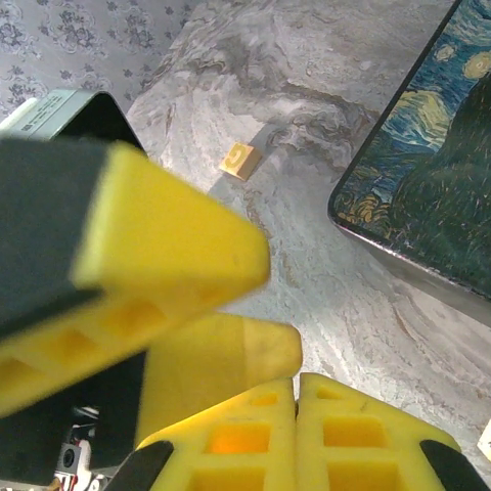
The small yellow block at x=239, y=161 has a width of 3 cm.
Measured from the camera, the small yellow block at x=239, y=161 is 37 cm away.
